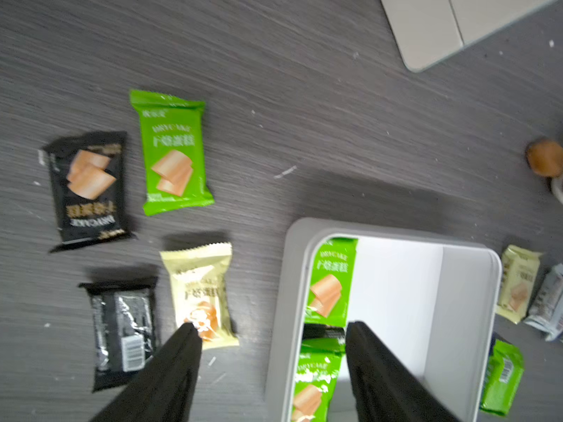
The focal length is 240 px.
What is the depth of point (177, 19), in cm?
18.6
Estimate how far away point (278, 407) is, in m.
0.186
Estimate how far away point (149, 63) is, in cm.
18.4
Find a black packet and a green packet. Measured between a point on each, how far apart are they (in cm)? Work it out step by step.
Black packet: pixel (87, 157), depth ≈ 16.7 cm
Green packet: pixel (169, 115), depth ≈ 17.7 cm
Offset across the image ≈ 6.3 cm
Depth offset = 17.7 - 16.7 = 1.0 cm
Straight-line distance = sqrt(offset across the image^2 + depth offset^2) = sqrt(6.3^2 + 1.0^2) = 6.4 cm
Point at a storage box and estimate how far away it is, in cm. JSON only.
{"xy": [425, 283], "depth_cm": 25.7}
